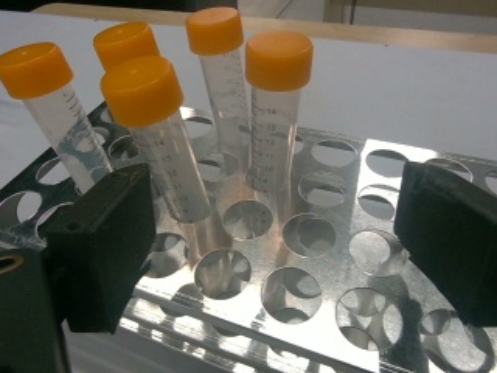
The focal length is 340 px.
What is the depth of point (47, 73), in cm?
10.8
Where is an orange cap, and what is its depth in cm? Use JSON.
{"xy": [33, 70], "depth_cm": 10.5}
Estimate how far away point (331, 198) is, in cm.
13.4
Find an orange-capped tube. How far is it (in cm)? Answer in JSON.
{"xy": [140, 89], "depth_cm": 8.7}
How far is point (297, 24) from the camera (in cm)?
48.4
